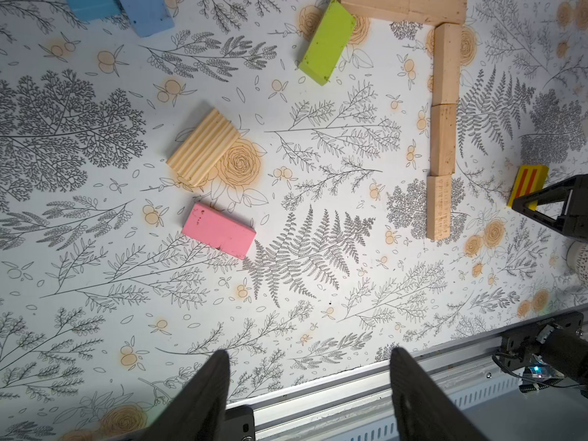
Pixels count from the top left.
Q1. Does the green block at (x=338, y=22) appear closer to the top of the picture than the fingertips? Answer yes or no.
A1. yes

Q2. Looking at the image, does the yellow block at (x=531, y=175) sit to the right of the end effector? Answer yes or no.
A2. yes

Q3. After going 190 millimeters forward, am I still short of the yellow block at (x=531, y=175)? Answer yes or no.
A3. yes

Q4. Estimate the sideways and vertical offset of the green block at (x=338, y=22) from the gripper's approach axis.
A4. 2.9 centimeters to the right and 13.7 centimeters up

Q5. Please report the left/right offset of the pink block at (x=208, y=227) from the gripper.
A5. 8.8 centimeters to the left

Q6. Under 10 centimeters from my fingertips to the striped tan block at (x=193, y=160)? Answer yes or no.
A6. no

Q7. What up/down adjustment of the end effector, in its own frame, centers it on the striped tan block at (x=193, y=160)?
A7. 3.5 centimeters up

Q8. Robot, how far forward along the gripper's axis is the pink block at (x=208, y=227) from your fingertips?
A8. roughly 13.4 centimeters

